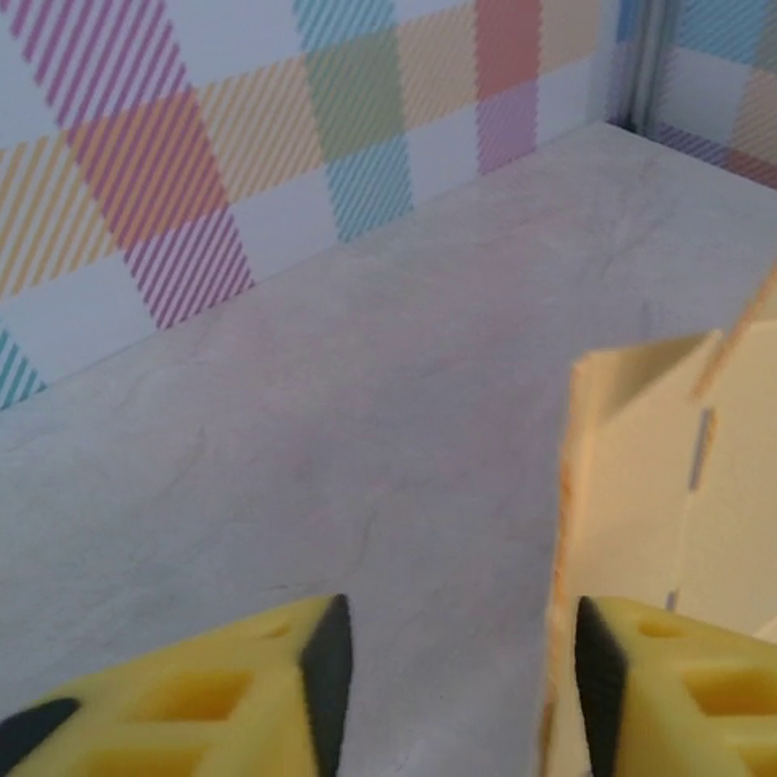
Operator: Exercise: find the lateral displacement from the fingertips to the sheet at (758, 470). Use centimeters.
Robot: right 7.6
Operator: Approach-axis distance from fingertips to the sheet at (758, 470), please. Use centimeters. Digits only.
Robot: 6.7
